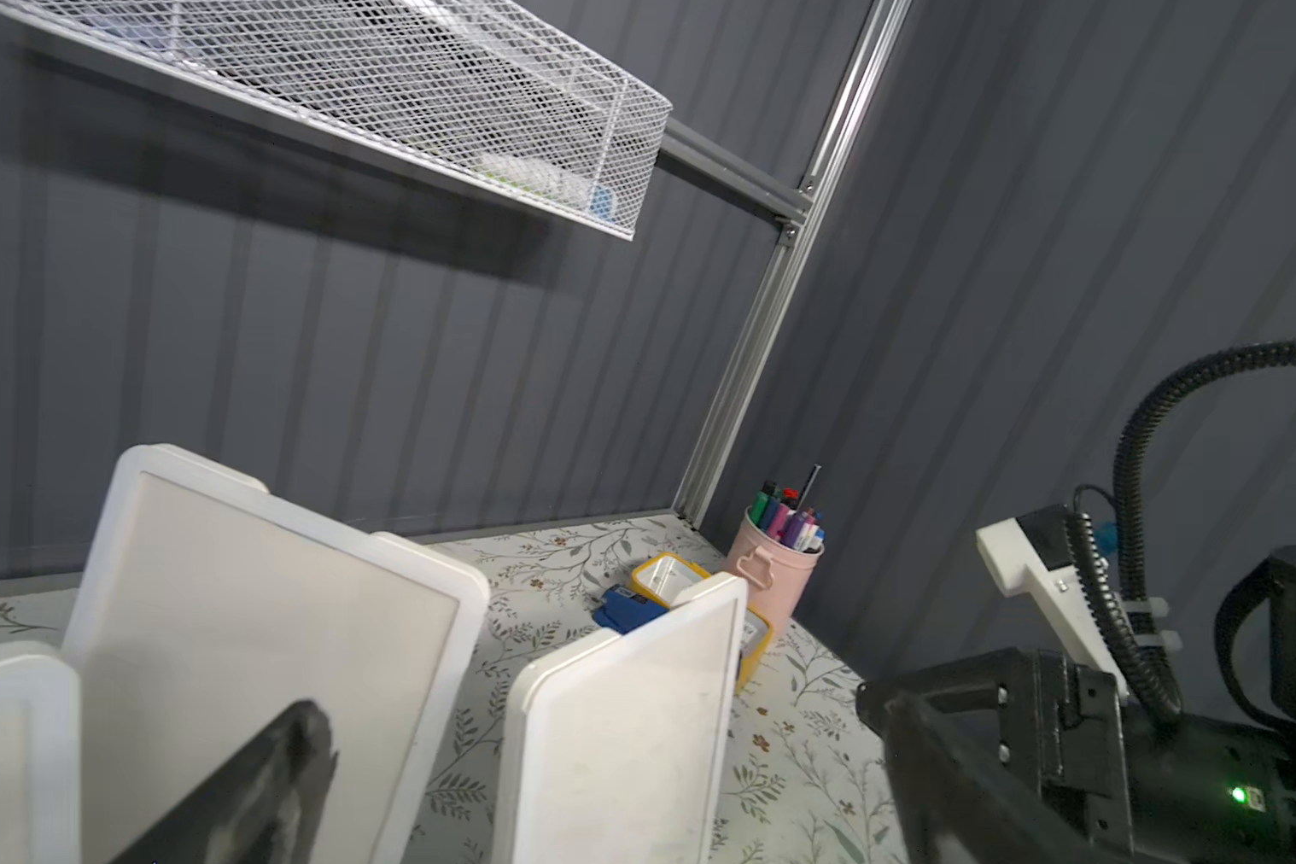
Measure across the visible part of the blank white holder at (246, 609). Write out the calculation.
Real span ≈ 16.2 cm
Edge pixels: (66, 638), (431, 761)
Span in the image = √((431 - 66)² + (761 - 638)²) = 385 px
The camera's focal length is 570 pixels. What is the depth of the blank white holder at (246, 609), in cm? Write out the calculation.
Distance = focal length × real span / span in the image = 570 × 16.2 / 385 = 24.0 cm
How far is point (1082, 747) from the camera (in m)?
0.232
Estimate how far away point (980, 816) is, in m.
0.072
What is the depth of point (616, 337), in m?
0.706
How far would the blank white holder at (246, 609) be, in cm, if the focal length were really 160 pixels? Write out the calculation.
Distance = focal length × real span / span in the image = 160 × 16.2 / 385 = 6.7 cm
